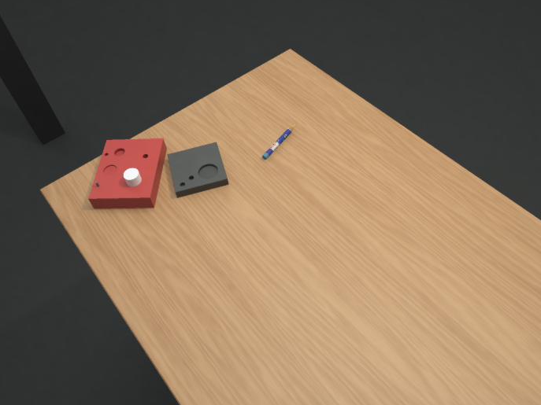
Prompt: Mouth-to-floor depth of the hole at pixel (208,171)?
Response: around 0.6 cm

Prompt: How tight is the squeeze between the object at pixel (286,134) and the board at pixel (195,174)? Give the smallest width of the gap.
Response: around 7.6 cm

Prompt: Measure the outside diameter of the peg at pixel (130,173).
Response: around 2.8 cm

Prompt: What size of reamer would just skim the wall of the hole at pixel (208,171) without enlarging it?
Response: around 3.8 cm

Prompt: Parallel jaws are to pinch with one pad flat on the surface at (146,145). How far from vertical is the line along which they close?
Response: around 0°

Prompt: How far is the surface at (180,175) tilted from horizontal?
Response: around 0°

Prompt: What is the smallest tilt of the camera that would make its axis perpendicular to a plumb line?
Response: around 53°

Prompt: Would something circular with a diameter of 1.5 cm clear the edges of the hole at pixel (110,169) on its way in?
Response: yes

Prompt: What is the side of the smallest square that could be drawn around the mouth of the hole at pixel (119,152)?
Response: around 2.1 cm

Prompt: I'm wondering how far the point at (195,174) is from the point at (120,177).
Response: around 14.0 cm

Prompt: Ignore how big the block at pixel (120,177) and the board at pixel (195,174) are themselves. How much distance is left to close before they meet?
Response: around 1.0 cm

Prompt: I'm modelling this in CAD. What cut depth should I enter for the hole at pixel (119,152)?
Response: around 0.7 cm

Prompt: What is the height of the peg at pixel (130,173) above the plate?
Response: around 2.0 cm

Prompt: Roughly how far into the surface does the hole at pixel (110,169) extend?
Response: around 0.3 cm

